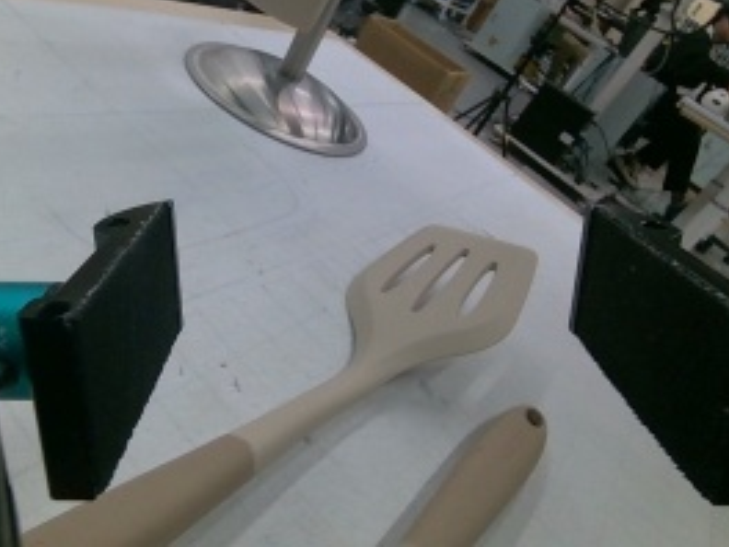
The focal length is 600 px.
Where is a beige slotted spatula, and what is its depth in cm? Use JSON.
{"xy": [434, 296], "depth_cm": 28.0}
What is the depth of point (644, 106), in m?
3.11
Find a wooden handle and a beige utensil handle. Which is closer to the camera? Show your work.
Wooden handle: pixel (142, 512), depth ≈ 14.7 cm
Beige utensil handle: pixel (481, 484), depth ≈ 21.0 cm
Depths: 14.7 < 21.0
Answer: wooden handle
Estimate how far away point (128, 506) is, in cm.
14.7
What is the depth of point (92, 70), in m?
0.35
